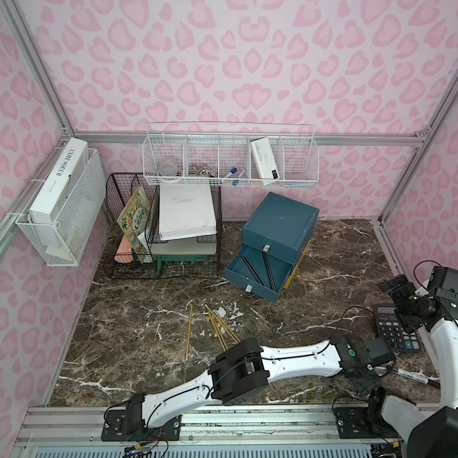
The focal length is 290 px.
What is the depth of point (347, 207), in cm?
122.7
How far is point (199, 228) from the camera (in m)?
0.86
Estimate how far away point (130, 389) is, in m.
0.81
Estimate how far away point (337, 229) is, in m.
1.20
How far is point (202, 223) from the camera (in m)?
0.88
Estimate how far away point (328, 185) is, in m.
1.14
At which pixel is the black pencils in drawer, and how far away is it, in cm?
(256, 276), 95.1 cm
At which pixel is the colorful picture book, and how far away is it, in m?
(133, 220), 1.000 m
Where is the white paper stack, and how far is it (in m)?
(186, 213), 0.907 m
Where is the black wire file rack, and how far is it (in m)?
(154, 231), 0.949 m
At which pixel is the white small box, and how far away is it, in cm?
(262, 147), 92.6 cm
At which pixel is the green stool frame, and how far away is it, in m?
(158, 258), 0.977 m
